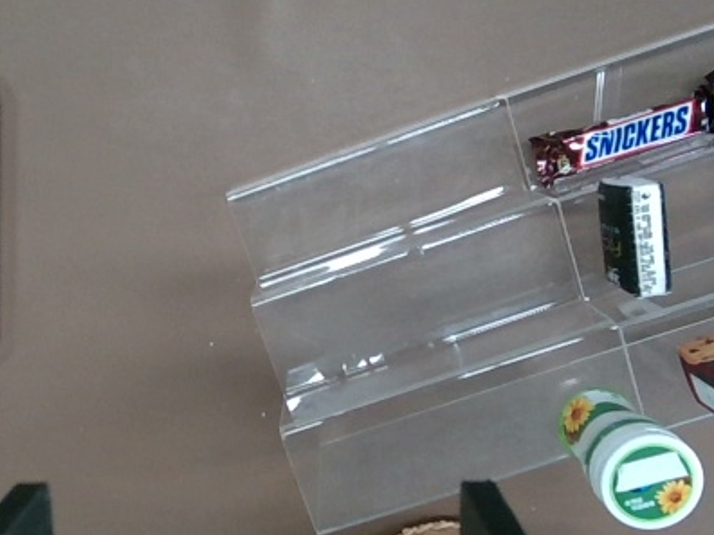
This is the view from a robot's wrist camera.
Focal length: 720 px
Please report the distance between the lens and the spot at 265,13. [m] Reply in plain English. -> The spot at 265,13 is at a depth of 0.556 metres.
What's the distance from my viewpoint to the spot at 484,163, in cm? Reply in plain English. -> The range from the camera to the spot at 484,163 is 58.1 centimetres.
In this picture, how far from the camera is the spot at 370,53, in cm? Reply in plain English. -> The depth of the spot at 370,53 is 56.5 centimetres.
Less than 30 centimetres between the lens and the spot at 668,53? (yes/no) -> no
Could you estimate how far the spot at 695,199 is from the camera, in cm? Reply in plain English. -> In this image, the depth of the spot at 695,199 is roughly 59.3 centimetres.
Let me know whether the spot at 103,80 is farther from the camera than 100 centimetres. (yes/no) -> no
